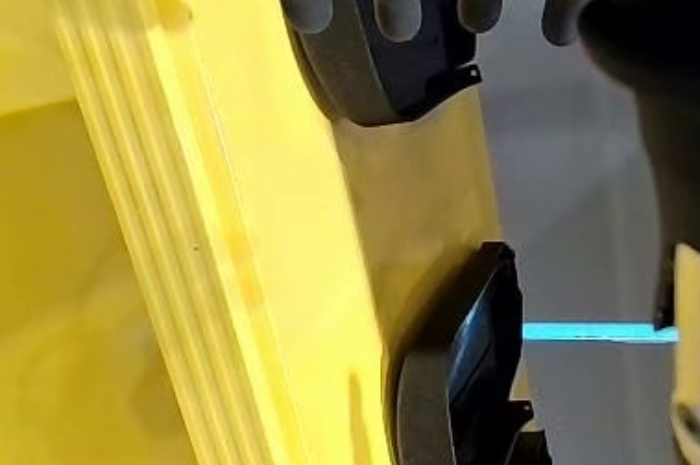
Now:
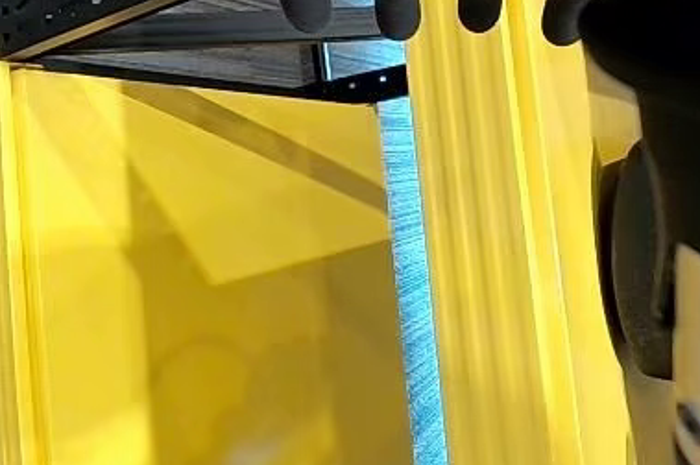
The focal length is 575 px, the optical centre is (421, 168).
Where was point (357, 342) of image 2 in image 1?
hidden
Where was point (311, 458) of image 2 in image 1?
[132, 282]
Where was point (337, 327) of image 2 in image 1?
hidden
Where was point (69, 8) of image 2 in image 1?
out of view
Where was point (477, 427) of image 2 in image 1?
[130, 179]
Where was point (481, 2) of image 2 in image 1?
on the gripper
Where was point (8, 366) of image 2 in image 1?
out of view
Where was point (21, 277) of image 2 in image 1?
out of view
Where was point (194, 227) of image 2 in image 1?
out of view
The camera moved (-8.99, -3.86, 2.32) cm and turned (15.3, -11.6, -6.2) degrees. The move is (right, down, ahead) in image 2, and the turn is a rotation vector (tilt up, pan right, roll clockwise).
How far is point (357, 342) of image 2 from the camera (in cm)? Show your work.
Same point in image 1: hidden, so can't triangulate
Depth by eye ≈ 68.0 cm
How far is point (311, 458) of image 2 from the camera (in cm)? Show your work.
Same point in image 1: (132, 282)
Lens distortion: small
Without the rotation = (132, 282) rotated by (-15.3, 11.6, 6.2) degrees = (231, 411)
Parallax in x = 231 − 311 = -80 px
Pixels from centre = 231 − 421 = -190 px
Depth = (focal length × move right − pixels from centre × move ahead) / parallax = (575 × (-8.99) − (-190) × 2.32) / (-80) = (-5169.25 − (-440.8)) / (-80) = -4728.45 / (-80) = 59.1 cm
